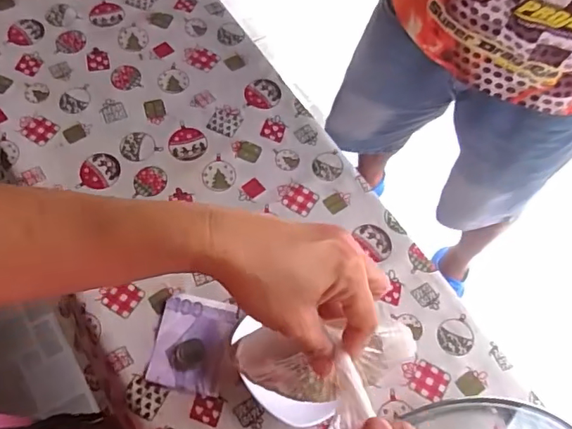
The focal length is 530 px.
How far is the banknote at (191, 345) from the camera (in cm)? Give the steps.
Edge pixels: (204, 298), (181, 391)
Actual span ≈ 8.8 cm
Span in pixels = √((204 - 181)² + (391 - 298)²) = 96 px
Distance = focal length · actual span / span in pixels = 530 · 8.8 / 96 = 48.6 cm
